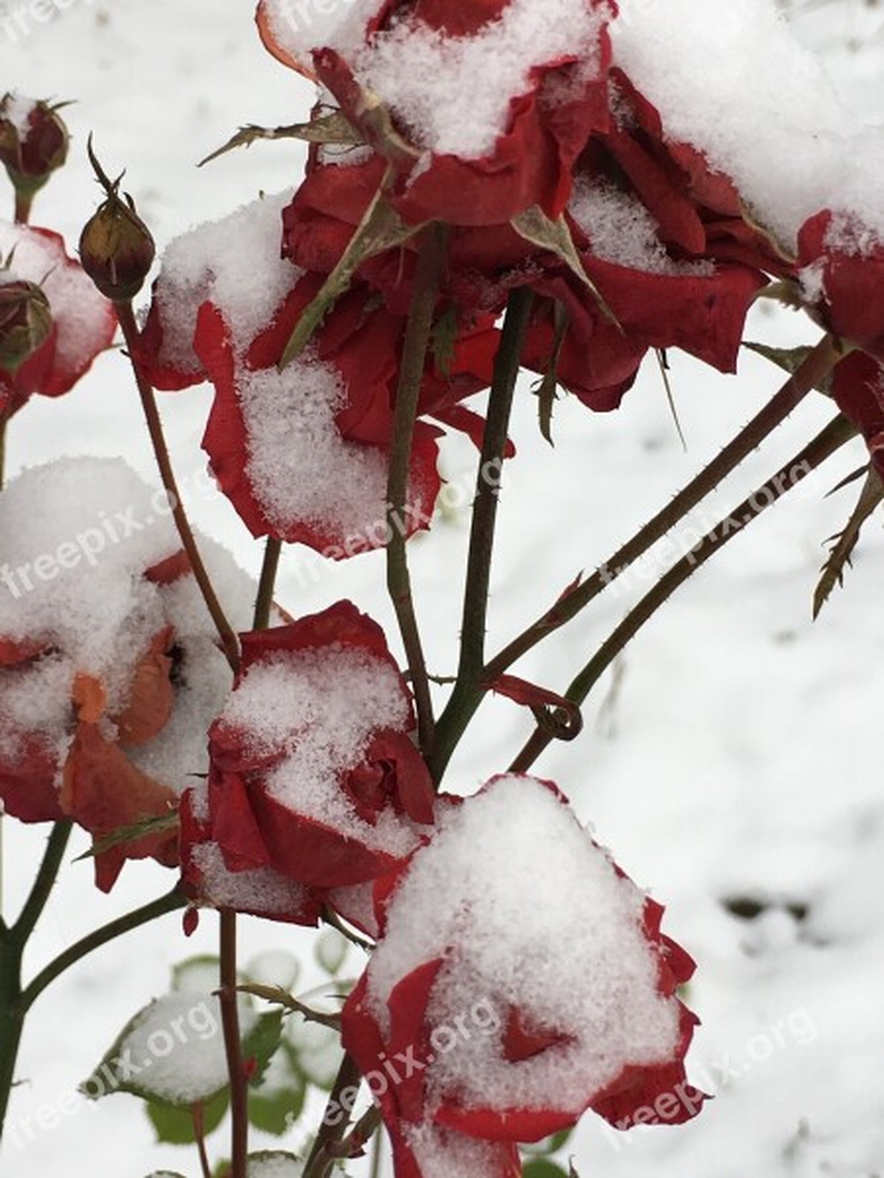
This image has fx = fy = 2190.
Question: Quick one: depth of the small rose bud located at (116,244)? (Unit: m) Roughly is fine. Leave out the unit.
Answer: 0.40

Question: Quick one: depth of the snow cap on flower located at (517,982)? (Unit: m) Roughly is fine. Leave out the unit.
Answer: 0.35

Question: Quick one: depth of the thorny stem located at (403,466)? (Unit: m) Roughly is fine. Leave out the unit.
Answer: 0.35

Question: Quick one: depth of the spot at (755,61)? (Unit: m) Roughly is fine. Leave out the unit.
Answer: 0.35

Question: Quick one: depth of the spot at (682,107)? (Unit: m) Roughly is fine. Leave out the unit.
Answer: 0.34

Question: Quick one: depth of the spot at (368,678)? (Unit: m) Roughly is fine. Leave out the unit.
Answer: 0.39

